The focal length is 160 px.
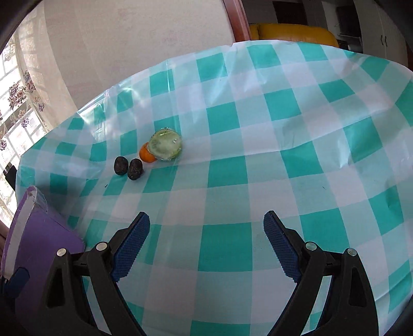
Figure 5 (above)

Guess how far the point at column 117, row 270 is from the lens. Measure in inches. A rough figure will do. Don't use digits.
Two inches.
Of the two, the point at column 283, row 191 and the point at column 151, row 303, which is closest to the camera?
The point at column 151, row 303.
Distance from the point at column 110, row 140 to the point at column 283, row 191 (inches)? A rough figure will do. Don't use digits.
Sixteen inches.
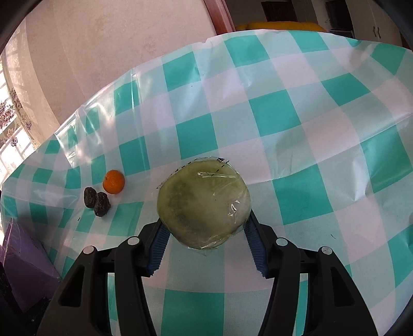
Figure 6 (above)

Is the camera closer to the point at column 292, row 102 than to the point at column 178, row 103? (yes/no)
Yes.
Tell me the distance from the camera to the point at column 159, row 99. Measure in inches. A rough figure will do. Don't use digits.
Nine inches.
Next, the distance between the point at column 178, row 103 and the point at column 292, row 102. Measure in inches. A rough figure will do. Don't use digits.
Seven inches.
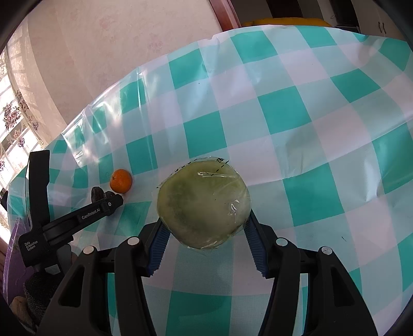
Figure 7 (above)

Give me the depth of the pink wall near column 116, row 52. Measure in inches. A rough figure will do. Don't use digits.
Nineteen inches.
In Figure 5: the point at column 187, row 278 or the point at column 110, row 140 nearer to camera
The point at column 187, row 278.
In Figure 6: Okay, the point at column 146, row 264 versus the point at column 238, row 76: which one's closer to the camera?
The point at column 146, row 264.
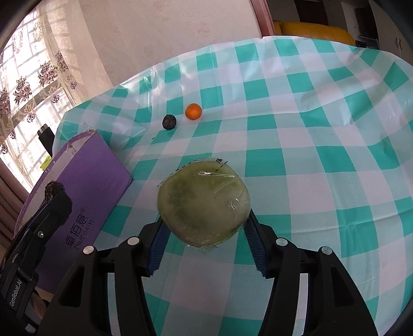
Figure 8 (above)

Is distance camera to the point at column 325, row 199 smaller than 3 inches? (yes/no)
No.
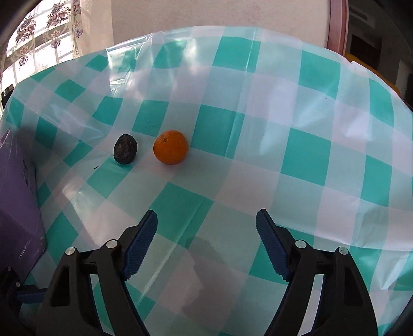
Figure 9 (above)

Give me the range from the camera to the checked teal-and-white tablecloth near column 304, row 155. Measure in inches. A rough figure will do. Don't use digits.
Six inches.
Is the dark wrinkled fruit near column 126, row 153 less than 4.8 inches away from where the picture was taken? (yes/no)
No.
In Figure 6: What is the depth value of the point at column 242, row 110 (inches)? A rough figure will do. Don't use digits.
Eight inches.
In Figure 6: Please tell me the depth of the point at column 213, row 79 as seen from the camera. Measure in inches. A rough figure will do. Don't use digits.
Eight inches.
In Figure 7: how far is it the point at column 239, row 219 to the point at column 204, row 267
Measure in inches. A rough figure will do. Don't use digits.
Three inches.
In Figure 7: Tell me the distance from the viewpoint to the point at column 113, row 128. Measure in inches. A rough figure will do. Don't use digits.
Ten inches.
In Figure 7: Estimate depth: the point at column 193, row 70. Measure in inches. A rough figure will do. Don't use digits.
Eight inches.
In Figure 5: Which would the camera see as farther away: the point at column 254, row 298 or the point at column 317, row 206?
The point at column 317, row 206.
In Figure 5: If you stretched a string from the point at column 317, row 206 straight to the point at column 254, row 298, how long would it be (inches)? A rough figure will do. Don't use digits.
Five inches.
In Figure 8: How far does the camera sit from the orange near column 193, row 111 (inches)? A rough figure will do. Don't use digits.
Fourteen inches.
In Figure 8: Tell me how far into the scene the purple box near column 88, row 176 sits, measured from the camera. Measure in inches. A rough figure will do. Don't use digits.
Eight inches.
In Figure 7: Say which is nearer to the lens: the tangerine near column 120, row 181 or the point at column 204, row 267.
The point at column 204, row 267.
